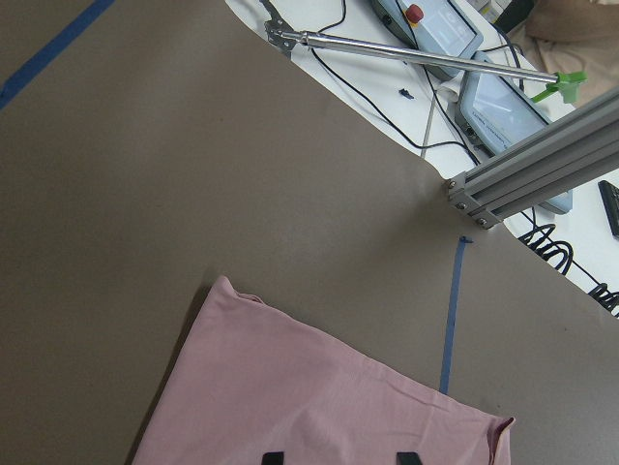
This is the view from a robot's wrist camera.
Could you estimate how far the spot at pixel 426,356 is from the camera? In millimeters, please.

400 mm

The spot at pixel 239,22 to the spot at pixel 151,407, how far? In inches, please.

13.4 in

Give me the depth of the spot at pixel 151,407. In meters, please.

0.265 m

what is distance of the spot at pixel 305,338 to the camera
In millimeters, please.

337 mm

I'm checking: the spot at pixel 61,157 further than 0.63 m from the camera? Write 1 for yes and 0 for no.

0

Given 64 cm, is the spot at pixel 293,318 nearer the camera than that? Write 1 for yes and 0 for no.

1

